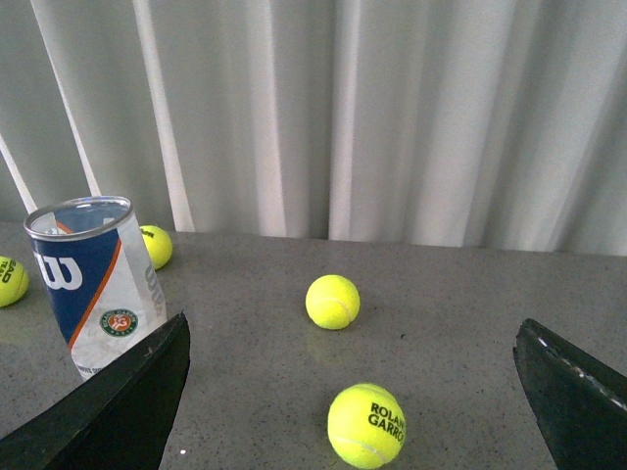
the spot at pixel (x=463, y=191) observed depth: 62.4 centimetres
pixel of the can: (x=93, y=279)
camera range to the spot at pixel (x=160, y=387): 8.4 centimetres
